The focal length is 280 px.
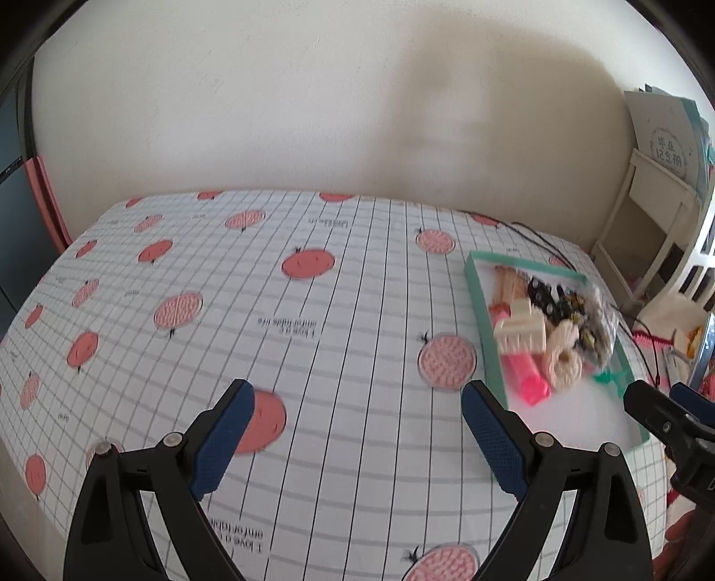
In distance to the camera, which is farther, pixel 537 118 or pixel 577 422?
pixel 537 118

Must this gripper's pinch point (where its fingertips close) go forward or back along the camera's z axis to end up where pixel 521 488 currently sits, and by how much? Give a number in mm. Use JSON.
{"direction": "back", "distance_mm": 76}

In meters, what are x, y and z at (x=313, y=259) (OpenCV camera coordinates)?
(-0.058, -0.063, 0.358)

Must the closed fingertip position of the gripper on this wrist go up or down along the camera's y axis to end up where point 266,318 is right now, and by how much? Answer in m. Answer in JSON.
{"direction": "up", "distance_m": 0.022}

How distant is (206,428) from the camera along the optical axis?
7.1cm

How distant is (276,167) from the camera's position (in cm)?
53.1

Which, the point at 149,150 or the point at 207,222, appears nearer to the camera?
the point at 207,222

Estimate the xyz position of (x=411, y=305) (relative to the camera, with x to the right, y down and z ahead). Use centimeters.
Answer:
(6.3, -0.2, 31.2)

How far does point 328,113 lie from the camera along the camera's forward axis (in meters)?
0.436

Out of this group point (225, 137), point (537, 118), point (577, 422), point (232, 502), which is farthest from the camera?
point (225, 137)

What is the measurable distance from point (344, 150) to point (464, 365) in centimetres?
46.1

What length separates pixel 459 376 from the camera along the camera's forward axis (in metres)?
0.251

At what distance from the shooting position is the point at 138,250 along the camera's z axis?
0.367m

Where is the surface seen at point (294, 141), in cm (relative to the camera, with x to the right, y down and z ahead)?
(-13.0, -34.2, 48.6)

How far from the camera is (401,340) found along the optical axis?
10.94 inches

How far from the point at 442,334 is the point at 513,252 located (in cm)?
24.5

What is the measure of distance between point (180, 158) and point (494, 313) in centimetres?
74.9

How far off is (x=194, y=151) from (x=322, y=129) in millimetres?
329

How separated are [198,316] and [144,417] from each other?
13.4 centimetres

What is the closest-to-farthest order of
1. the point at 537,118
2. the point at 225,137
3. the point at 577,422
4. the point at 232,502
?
the point at 232,502
the point at 577,422
the point at 537,118
the point at 225,137

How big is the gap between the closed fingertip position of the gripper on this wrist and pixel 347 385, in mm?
116

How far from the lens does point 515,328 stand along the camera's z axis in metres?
0.230

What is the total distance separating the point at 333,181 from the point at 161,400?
513mm

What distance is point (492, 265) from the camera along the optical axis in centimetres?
35.4

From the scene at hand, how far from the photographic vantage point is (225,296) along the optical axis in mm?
305

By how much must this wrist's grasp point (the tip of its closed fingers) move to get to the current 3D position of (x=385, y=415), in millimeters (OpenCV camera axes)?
(24, 59, 93)

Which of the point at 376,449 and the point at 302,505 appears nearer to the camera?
the point at 302,505
